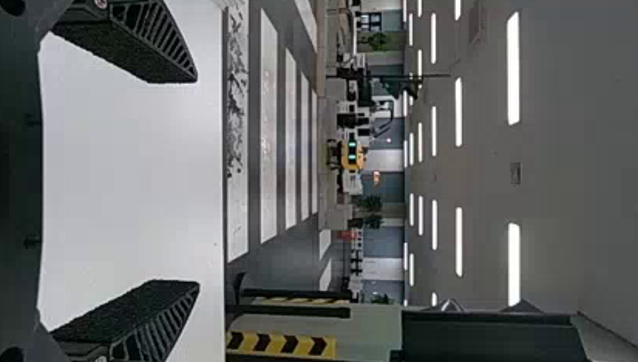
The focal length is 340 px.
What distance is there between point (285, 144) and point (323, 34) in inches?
136.70

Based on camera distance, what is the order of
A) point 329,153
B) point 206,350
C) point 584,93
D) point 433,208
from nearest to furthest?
point 206,350
point 584,93
point 329,153
point 433,208

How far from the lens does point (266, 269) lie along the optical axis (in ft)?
11.001

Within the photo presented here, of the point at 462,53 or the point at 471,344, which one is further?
the point at 462,53

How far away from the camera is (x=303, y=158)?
5153 millimetres

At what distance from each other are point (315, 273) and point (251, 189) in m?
3.743

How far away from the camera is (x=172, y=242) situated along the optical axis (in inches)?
18.78

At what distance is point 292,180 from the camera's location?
14.622 feet

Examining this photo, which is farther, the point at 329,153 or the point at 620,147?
the point at 329,153

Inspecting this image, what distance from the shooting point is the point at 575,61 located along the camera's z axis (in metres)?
2.708

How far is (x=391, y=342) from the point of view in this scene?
2206 millimetres

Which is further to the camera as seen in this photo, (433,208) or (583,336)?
(433,208)

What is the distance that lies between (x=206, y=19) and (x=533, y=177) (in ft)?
12.190

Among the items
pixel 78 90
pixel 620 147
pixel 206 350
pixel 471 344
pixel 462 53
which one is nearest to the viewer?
pixel 78 90

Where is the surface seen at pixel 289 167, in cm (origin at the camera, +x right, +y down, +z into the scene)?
(-37.1, -16.6, 426.5)

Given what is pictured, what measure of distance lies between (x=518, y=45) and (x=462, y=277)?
3.922 meters

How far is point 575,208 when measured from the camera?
8.853ft

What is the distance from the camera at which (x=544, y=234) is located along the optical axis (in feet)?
10.457

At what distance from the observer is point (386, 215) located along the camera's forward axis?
1138.7 cm

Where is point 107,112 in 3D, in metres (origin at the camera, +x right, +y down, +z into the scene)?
(-0.228, -0.074, 0.362)

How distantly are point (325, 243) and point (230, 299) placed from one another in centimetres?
507.3

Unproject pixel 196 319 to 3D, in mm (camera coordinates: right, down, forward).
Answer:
(-196, 222, 539)

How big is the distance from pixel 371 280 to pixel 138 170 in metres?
11.846
